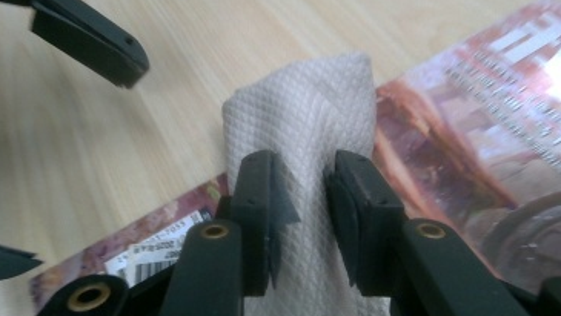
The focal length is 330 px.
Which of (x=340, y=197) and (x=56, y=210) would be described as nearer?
(x=340, y=197)

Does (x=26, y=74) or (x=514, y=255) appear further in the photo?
(x=26, y=74)

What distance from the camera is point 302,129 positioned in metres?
0.091

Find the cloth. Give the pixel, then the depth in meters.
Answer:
(309, 125), 0.091 meters

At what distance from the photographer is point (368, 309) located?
0.269ft

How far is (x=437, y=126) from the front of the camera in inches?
5.29

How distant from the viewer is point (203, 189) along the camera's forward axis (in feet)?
0.408

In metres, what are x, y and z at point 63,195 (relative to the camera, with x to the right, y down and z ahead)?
(-0.087, 0.015, 0.132)

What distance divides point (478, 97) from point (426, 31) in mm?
49

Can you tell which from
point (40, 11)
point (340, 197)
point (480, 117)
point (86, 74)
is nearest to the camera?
point (340, 197)

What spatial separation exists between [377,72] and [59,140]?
0.484 feet

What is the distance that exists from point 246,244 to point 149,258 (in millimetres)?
60

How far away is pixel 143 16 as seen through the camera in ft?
0.593

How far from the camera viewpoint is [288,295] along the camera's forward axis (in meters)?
0.079

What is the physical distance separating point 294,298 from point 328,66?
64 millimetres

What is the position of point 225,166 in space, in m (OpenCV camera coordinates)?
(-0.023, 0.003, 0.136)

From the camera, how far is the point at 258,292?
0.070m

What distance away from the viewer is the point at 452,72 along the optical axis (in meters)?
0.147
